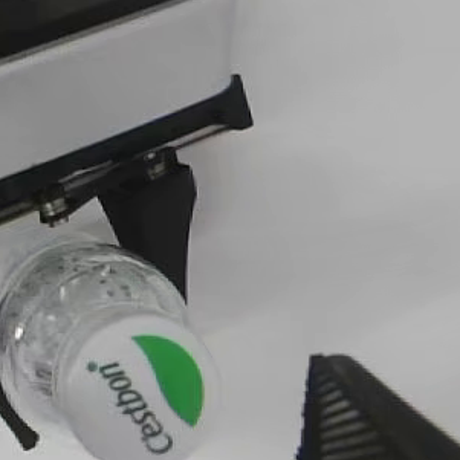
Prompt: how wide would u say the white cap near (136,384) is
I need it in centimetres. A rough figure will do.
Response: 3 cm.

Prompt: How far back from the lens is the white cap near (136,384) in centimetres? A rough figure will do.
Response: 14 cm.

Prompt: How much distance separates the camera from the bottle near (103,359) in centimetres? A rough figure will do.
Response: 14 cm.

